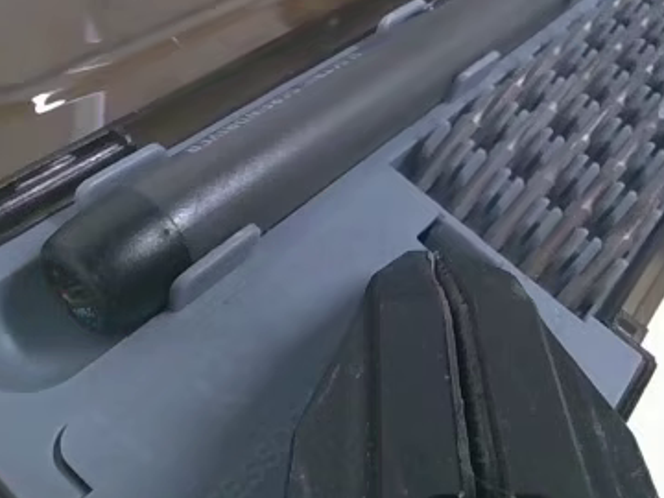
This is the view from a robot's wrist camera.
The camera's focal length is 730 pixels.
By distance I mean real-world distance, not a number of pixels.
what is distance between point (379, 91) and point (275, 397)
5 centimetres
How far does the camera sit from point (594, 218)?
11 centimetres
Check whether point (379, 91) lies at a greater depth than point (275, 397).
yes
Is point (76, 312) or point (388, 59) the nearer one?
point (76, 312)
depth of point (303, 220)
10 centimetres
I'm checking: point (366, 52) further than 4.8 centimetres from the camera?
yes
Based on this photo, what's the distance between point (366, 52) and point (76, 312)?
6 centimetres
